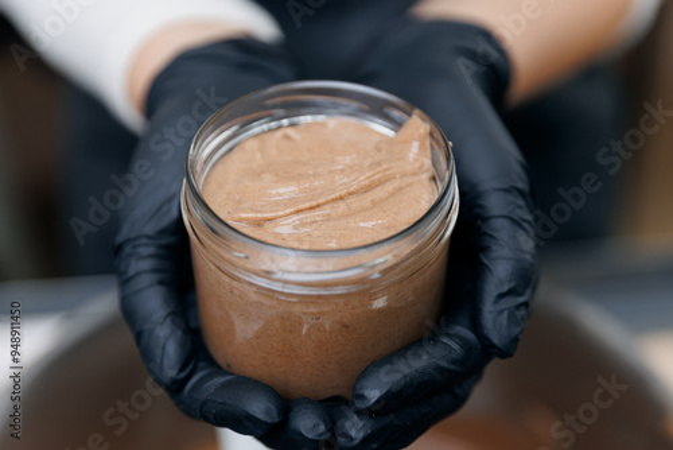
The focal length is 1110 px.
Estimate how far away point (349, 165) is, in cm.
37.3
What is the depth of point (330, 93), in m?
0.41
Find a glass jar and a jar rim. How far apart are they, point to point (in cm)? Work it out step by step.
Glass jar: at (314, 288), depth ~ 33.8 cm
Jar rim: at (318, 252), depth ~ 33.0 cm
Offset in the image plane ~ 1.1 cm
Depth offset = 33.8 - 33.0 = 0.8 cm
Distance = sqrt(offset in the image plane**2 + depth offset**2) = sqrt(1.1**2 + 0.8**2) = 1.4 cm
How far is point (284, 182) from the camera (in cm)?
36.6
